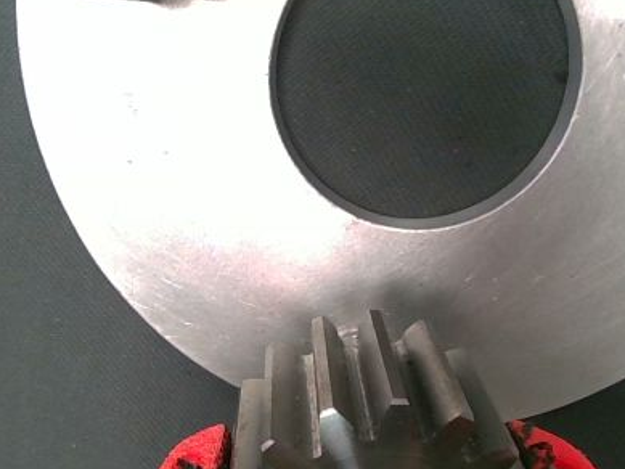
Point (10,437): how much farther than point (600,201)?
A) 3.5cm B) 2.4cm
A

Estimate the distance from the camera to the silver disc at (177,211).
A) 11.7cm B) 21.1cm
A

Next: point (298,47) or point (42,383), which is closer to the camera?
A) point (42,383) B) point (298,47)
B

Along the viewing direction, how far away is point (466,207)?
A) 6.2cm B) 11.9cm
B

What's the distance to point (253,63) from the camera position?
A) 21.4cm B) 41.9cm C) 10.9cm
C

How far from point (42,383) is the silver disc at (177,211)?
A) 5.9cm B) 3.1cm C) 0.9cm D) 1.6cm
A

